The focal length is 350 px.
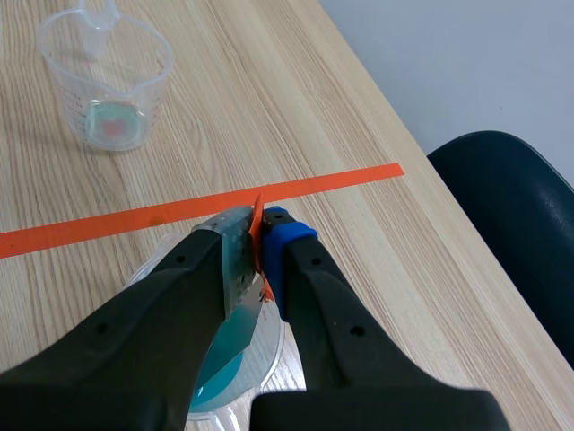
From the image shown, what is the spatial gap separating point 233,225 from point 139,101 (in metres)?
0.21

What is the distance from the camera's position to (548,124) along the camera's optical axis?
0.98 m

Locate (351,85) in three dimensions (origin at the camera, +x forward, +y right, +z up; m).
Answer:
(0.524, 0.088, 0.191)

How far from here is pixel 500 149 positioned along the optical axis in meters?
0.48

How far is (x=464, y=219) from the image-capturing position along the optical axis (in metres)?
0.47

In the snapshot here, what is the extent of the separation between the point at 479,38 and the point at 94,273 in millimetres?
950

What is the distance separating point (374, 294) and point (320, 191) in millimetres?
124

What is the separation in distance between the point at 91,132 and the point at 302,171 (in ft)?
0.69

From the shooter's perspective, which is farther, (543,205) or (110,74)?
(543,205)

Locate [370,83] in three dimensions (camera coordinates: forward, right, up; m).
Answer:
(0.549, 0.123, 0.203)

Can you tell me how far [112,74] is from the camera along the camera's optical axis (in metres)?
0.35

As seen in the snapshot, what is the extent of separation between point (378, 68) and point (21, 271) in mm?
921

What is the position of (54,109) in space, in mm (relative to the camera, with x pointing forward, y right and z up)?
(321, -221, 97)

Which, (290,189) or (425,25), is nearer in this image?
(290,189)

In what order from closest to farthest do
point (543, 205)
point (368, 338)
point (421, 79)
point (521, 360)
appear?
point (368, 338), point (521, 360), point (543, 205), point (421, 79)

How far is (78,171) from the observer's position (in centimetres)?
30.0

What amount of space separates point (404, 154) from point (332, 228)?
0.19 metres

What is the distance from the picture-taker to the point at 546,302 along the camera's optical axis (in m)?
0.44

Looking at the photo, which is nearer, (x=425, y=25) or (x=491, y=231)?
(x=491, y=231)

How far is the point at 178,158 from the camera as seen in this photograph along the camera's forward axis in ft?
1.14

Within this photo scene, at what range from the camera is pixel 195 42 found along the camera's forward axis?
44.3 centimetres

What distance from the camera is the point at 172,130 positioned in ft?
1.18

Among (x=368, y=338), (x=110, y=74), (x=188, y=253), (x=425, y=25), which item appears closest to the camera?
(x=368, y=338)
